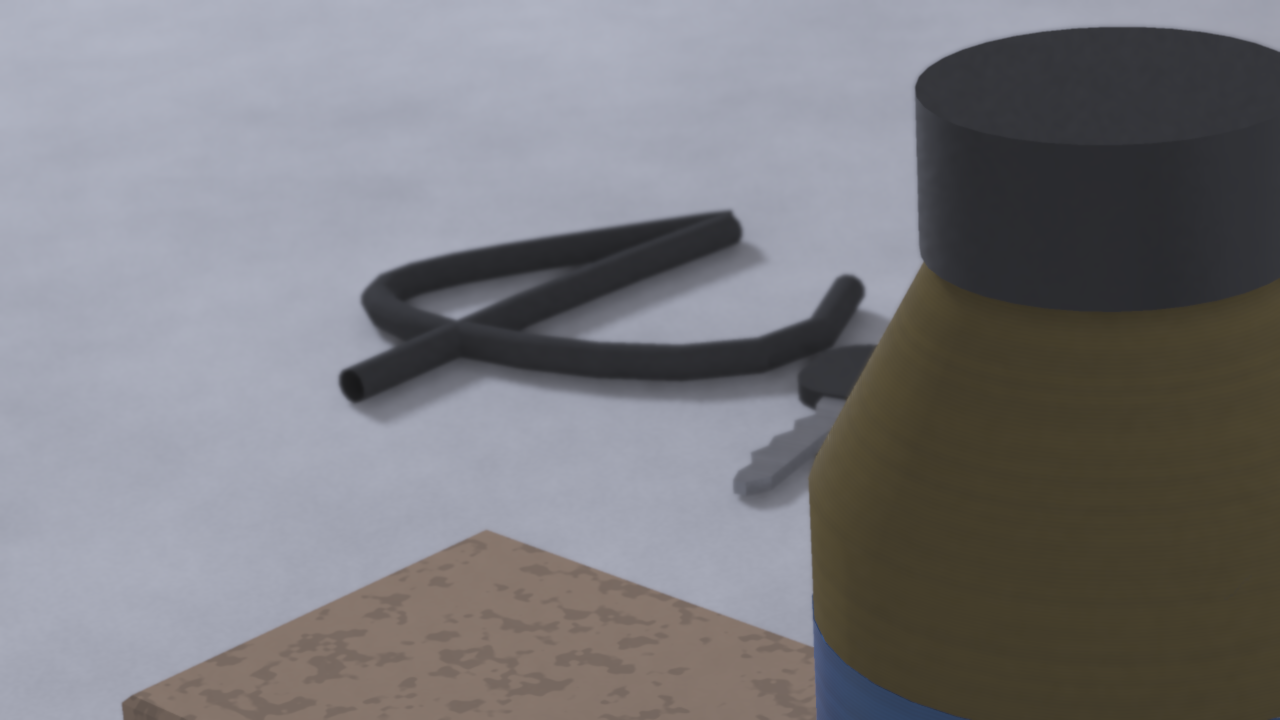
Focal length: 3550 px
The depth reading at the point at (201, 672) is 14.0 in.
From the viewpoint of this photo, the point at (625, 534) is 18.0 in away.
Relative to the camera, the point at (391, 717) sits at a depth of 13.5 in.
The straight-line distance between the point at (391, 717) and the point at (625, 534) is 4.6 in.
